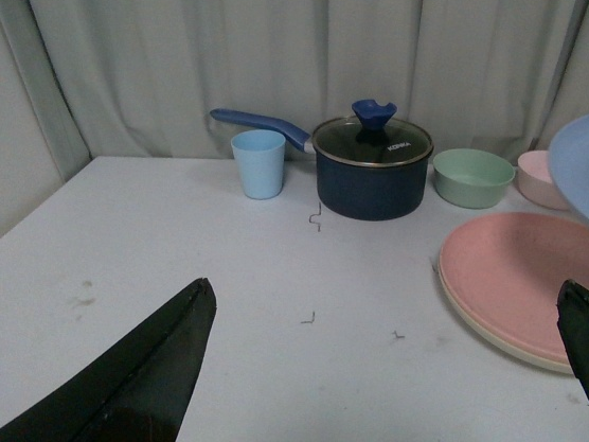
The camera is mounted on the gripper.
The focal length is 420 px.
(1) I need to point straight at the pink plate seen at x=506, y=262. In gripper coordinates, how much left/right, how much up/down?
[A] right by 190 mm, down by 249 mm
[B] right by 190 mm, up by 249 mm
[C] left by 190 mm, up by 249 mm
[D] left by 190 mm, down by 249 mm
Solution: [A]
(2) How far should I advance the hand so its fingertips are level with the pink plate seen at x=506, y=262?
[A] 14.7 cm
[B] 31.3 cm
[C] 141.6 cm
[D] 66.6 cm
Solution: [B]
